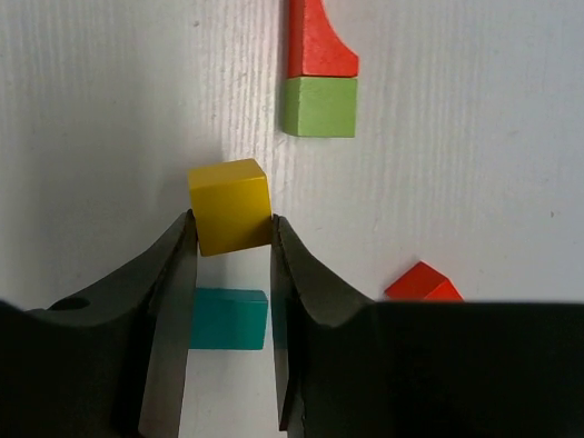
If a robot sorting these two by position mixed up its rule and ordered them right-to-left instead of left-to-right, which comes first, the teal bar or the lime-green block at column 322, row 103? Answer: the lime-green block
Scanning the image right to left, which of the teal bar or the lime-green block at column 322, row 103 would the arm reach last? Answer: the teal bar
